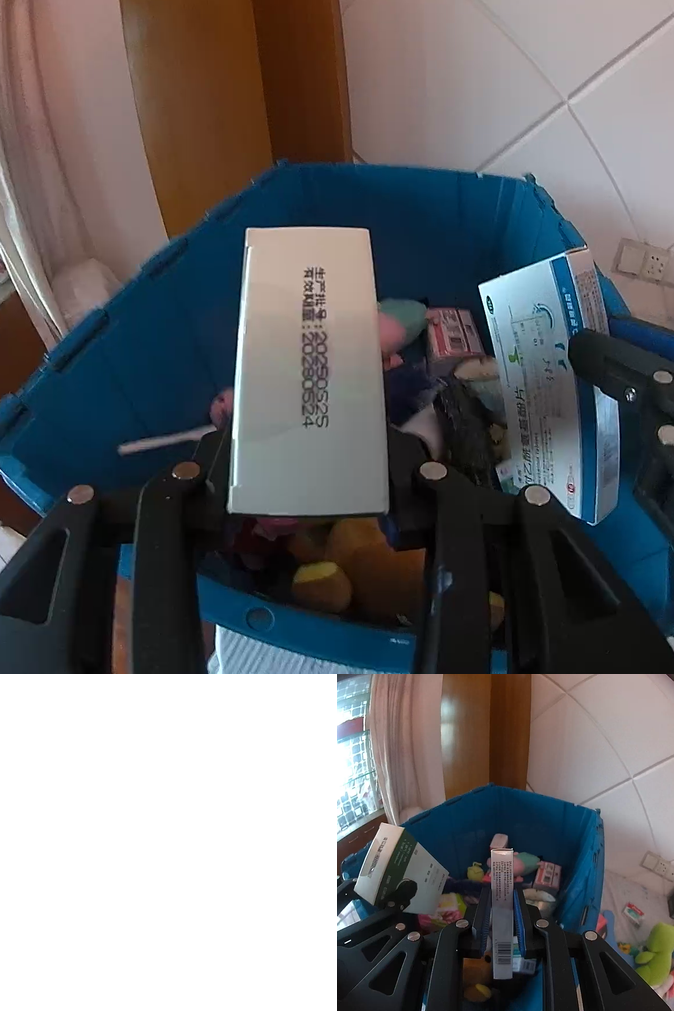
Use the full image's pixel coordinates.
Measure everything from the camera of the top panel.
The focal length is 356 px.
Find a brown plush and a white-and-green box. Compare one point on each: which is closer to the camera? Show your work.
Brown plush: at (337, 565), depth: about 19.0 cm
White-and-green box: at (311, 373), depth: about 8.2 cm
Compare the depths: 8.2 < 19.0
Answer: white-and-green box
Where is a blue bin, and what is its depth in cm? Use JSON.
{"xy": [145, 361], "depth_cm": 28.0}
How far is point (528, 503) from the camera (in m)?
0.060
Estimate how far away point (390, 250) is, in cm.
58.8
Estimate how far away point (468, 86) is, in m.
0.513
